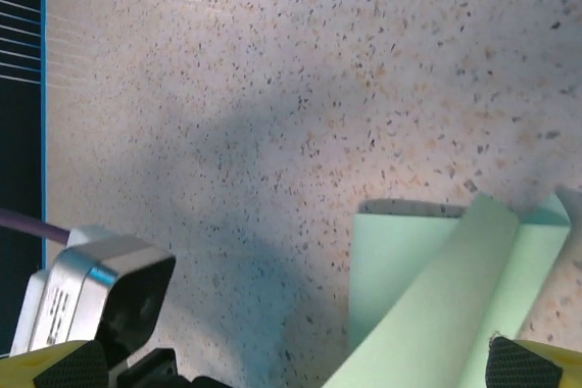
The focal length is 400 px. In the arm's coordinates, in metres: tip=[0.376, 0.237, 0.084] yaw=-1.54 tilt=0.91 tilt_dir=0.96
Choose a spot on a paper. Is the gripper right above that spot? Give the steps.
Paper: pixel (438, 284)
Where the gripper would land: (406, 324)
Error right in the picture ≈ 0.007 m
Error up in the picture ≈ 0.013 m
Picture right, in the arm's axes = (cos(yaw), sin(yaw)) = (cos(-1.54), sin(-1.54)) = (0.031, -1.000)
Picture up, in the arm's axes = (-sin(yaw), cos(yaw)) = (1.000, 0.031)
Move = error right × picture right + error up × picture up = 0.007 × (0.031, -1.000) + 0.013 × (1.000, 0.031) = (0.013, -0.007) m
Goal = tip + move = (0.376, 0.237) + (0.013, -0.007) = (0.389, 0.230) m
Length of the move = √(0.013² + (-0.007)²) = 0.015 m
Lined up (within 0.02 m)? 0.015 < 0.02, so yes
